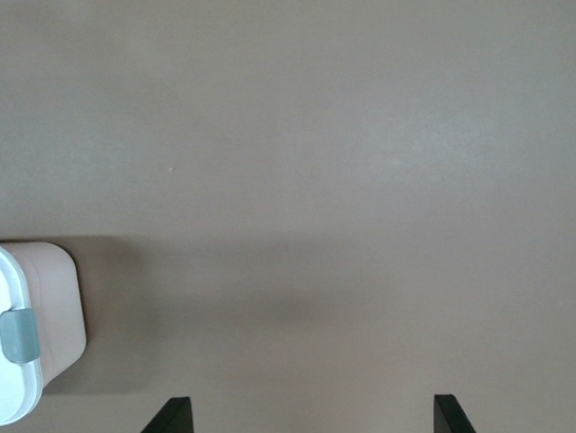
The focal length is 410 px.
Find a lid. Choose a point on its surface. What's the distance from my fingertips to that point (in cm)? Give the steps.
Where the fingertips would meet: at (313, 403), depth: about 16.4 cm
Lid: at (19, 343), depth: about 47.5 cm
Ahead = object depth - fingertip depth = 47.5 - 16.4 = 31.1 cm
Right of the fingertips: about -36.6 cm
Down from the fingertips: about 4.4 cm
Distance = sqrt(ahead^2 + right^2 + down^2) = sqrt(31.1^2 + (-36.6)^2 + 4.4^2) = 48.2 cm
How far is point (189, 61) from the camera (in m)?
0.568
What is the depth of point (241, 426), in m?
0.660
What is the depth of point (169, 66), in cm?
57.0
